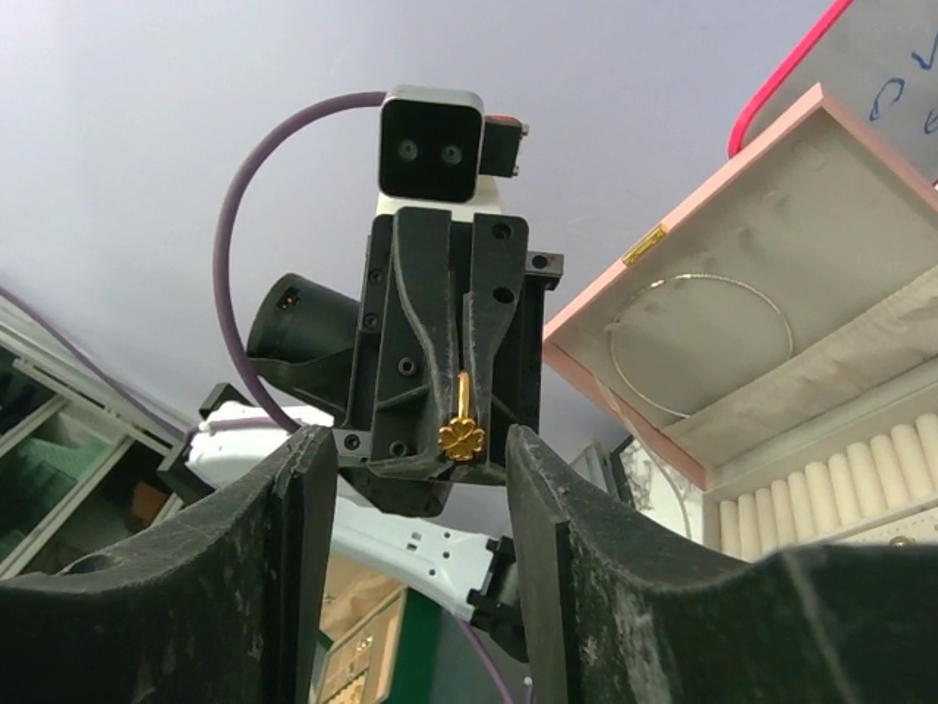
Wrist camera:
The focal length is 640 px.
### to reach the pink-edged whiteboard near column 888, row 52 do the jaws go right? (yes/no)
yes

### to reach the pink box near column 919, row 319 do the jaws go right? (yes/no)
yes

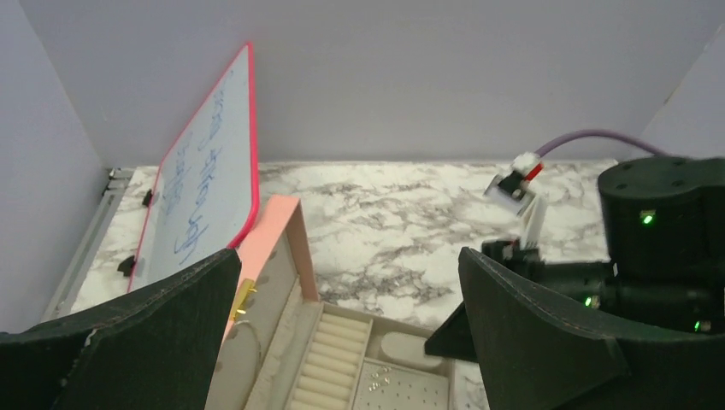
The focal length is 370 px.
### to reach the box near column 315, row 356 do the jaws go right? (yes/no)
no

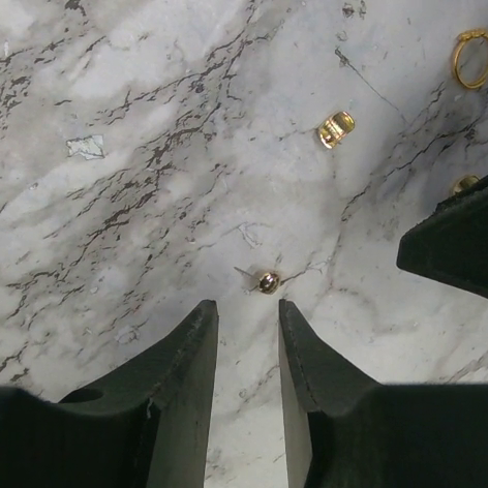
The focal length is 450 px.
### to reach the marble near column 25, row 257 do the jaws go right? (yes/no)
no

